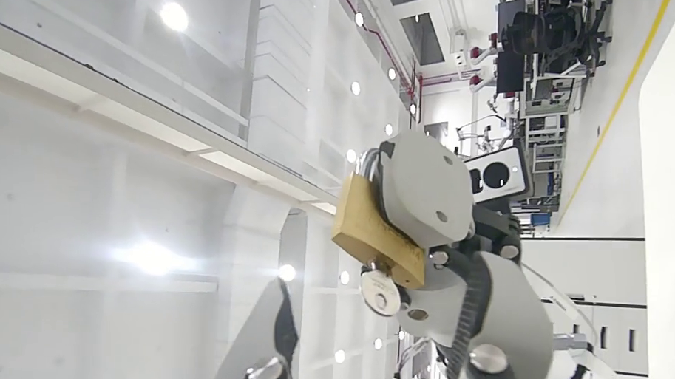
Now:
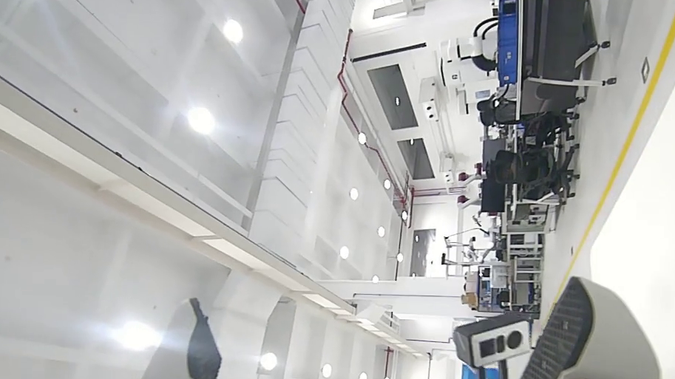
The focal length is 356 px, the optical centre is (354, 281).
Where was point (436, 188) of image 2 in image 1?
[447, 74]
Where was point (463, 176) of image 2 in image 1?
[475, 51]
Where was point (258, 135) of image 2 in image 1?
[241, 27]
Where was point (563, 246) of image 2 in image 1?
[589, 127]
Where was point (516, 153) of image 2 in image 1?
[537, 15]
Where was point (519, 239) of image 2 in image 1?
[539, 124]
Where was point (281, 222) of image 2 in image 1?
[280, 127]
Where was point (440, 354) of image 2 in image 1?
hidden
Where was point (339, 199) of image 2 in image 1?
[340, 95]
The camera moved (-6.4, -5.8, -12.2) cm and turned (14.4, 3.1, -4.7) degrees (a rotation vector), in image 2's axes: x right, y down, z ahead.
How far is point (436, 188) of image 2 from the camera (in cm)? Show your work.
In image 1: (447, 74)
Lens distortion: small
With the camera's turn undone = (447, 74) rotated by (-14.4, -3.1, 4.7) degrees = (430, 188)
Shift in x = 430 - 436 = -6 px, too small to triangulate
Estimated depth: about 676.8 cm
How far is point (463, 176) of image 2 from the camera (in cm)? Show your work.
In image 1: (475, 51)
Lens distortion: small
With the camera's turn undone = (475, 51) rotated by (-14.4, -3.1, 4.7) degrees = (454, 173)
Shift in x = 454 - 463 = -9 px, too small to triangulate
Estimated depth: about 635.5 cm
